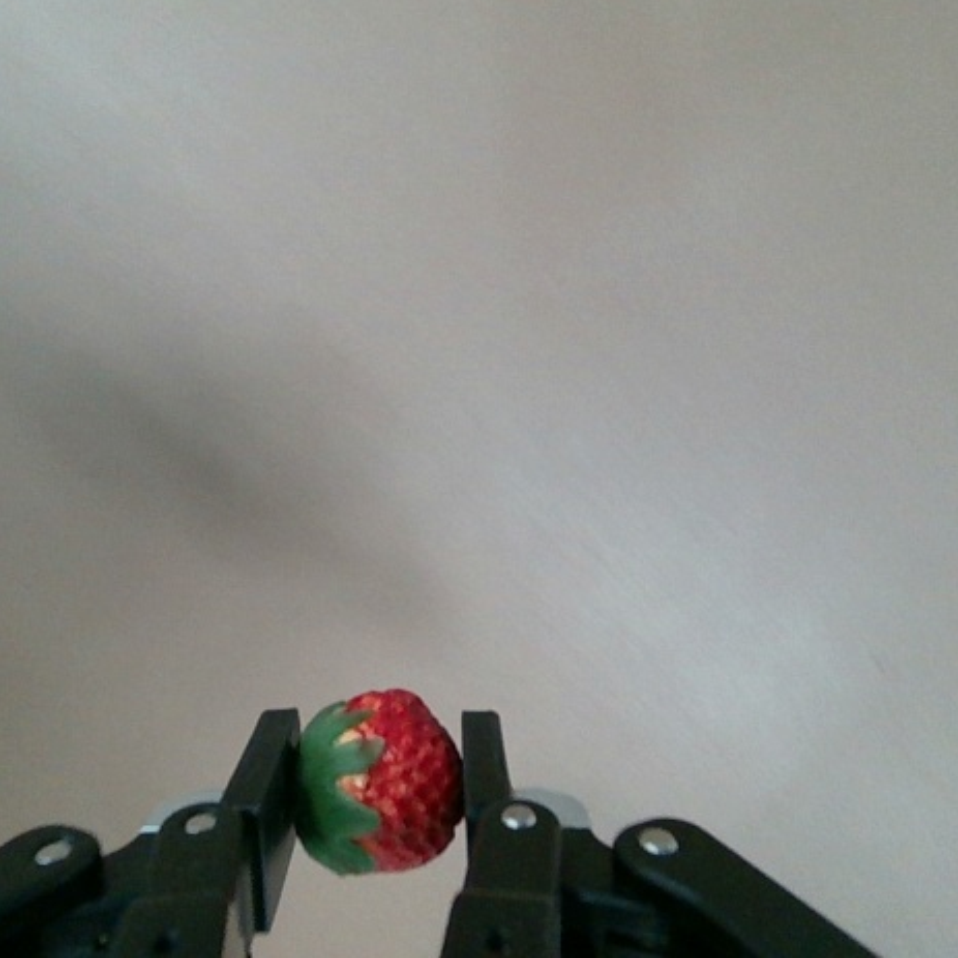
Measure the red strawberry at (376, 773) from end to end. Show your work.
Real span: about 2.9 cm
Edge pixels: (371, 691), (384, 870)
Span in the image = sqrt((384 - 371)^2 + (870 - 691)^2) = 179 px
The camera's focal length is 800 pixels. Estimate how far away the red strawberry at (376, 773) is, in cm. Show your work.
Depth = focal length * real span / span in the image = 800 * 2.9 / 179 = 13.0 cm
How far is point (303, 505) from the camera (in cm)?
30.9
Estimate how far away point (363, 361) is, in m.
0.308
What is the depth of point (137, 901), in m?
0.095
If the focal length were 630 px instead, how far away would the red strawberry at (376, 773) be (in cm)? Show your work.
Depth = focal length * real span / span in the image = 630 * 2.9 / 179 = 10.2 cm
